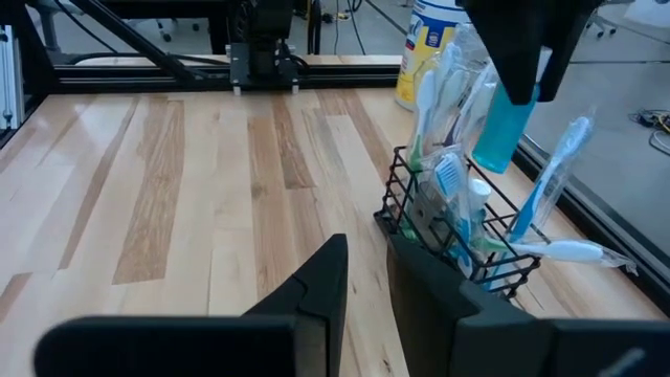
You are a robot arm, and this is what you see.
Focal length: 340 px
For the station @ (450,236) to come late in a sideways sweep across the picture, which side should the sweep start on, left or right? left
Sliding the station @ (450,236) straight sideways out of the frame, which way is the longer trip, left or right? left
